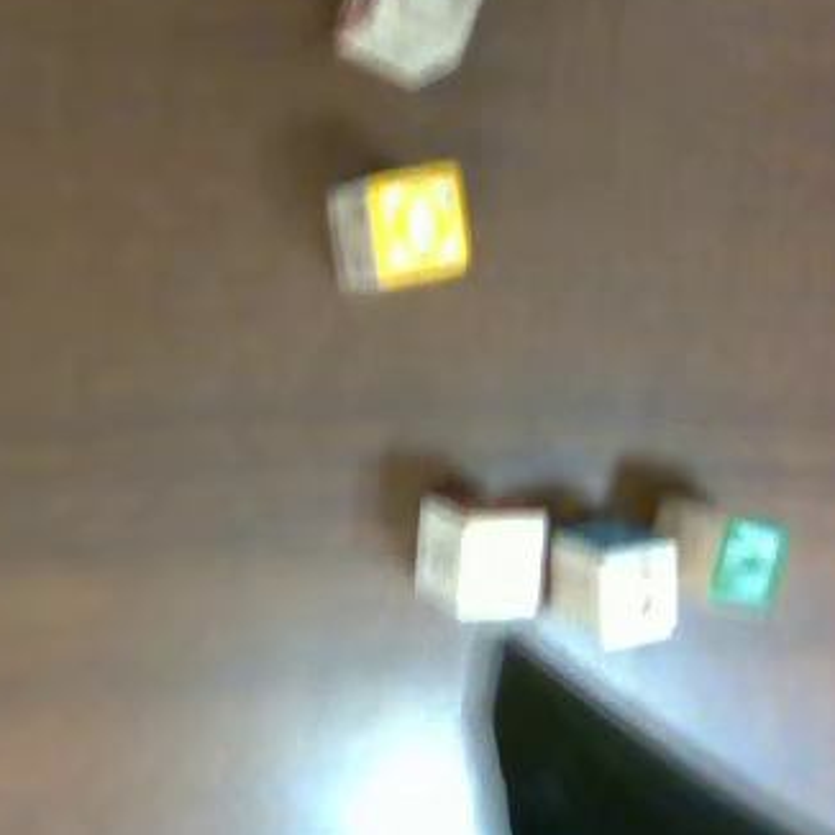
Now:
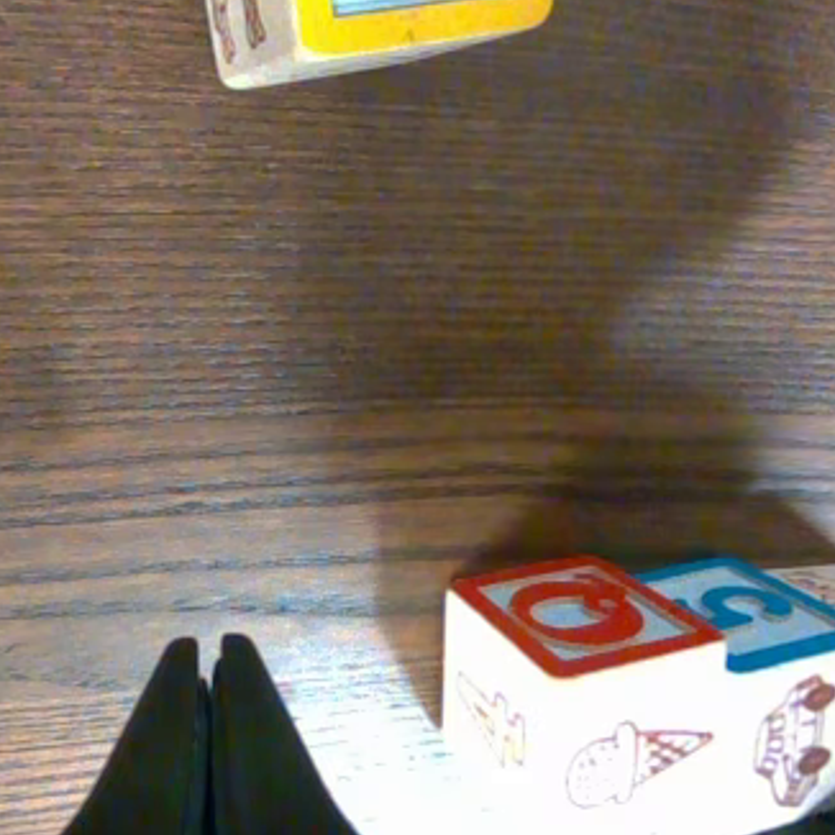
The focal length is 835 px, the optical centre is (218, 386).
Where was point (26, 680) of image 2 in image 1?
[252, 549]
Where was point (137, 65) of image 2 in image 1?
[306, 281]
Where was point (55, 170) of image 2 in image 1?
[274, 323]
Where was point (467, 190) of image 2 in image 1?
[444, 329]
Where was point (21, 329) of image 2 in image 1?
[258, 388]
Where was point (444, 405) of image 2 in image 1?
[437, 426]
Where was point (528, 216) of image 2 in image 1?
[472, 339]
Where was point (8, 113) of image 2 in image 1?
[257, 301]
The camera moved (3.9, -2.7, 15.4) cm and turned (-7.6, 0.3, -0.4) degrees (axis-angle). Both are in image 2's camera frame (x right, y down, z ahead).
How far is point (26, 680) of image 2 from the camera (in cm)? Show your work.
Same point in image 1: (252, 549)
Lens distortion: small
Corrected for the turn = (252, 549) rotated by (7.6, -0.3, 0.4) degrees = (246, 436)
Shift in y = 436 - 680 = -244 px
Pixels from centre = 436 - 386 = 50 px
Depth = (focal length · move down - pixels from centre · move ahead) / shift = (835 · (-2.7) - 50 · 15.4) / (-244) = (-2254.5 - 770) / (-244) = -3024.5 / (-244) = 12.4 cm
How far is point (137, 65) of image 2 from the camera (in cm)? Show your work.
Same point in image 1: (306, 281)
Lens distortion: small
Corrected for the turn = (306, 281) rotated by (7.6, -0.3, 0.4) degrees = (305, 167)
Shift in x = 305 - 137 = 168 px
Pixels from centre = 305 - 218 = 87 px
Depth = (focal length · move right - pixels from centre · move ahead) / shift = (835 · 3.9 - 87 · 15.4) / 168 = (3256.5 - 1339.8) / 168 = 1916.7 / 168 = 11.4 cm
